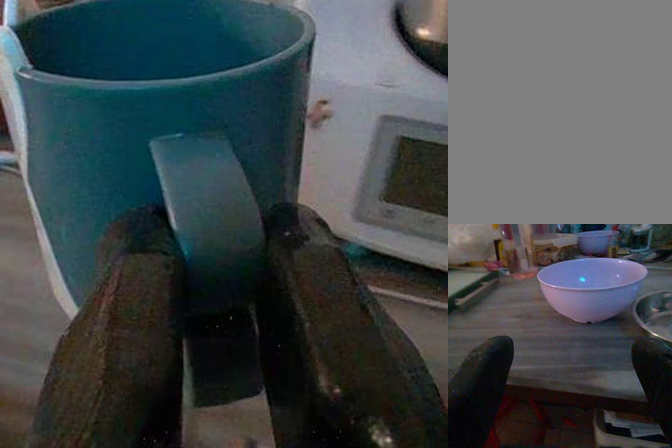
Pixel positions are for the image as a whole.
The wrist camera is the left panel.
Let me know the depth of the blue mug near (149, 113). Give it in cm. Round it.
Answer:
approx. 9 cm
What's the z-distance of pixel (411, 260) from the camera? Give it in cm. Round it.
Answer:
approx. 34 cm
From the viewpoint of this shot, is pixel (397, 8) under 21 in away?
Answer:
yes
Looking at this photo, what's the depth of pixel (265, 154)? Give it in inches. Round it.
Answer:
approx. 4 in
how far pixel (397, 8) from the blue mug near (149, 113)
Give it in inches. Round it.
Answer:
approx. 13 in
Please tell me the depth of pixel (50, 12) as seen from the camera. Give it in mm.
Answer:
approx. 135 mm
